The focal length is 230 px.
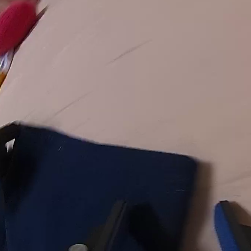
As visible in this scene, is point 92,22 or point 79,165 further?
point 92,22

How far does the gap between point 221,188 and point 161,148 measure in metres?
0.052

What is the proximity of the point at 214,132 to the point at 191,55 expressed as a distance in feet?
0.247

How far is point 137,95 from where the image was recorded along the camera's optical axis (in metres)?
0.195

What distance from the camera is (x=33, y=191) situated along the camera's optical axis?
210 mm

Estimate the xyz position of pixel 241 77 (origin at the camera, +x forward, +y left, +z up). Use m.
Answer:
(0.140, -0.078, 0.035)

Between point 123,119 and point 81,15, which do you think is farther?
point 81,15

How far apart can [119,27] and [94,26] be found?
0.066 metres

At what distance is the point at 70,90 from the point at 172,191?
18.8 cm

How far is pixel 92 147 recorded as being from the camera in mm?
192

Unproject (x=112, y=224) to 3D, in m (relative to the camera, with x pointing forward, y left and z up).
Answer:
(0.100, 0.007, -0.046)

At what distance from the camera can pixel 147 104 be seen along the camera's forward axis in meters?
0.183

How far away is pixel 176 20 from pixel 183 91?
0.304 ft

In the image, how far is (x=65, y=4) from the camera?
50.6cm

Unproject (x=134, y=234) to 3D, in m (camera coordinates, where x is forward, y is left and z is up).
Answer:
(0.133, -0.004, -0.068)

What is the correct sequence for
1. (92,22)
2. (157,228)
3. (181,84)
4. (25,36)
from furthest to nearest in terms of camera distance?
(25,36) > (92,22) > (181,84) > (157,228)

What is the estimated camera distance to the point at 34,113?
1.044 ft

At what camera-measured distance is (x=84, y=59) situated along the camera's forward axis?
0.943 ft

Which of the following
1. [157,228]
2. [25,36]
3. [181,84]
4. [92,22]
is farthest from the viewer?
[25,36]

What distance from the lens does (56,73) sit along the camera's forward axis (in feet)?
1.073

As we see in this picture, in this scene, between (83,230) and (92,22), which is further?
(92,22)

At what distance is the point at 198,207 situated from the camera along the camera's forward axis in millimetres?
122

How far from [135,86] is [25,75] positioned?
323 millimetres
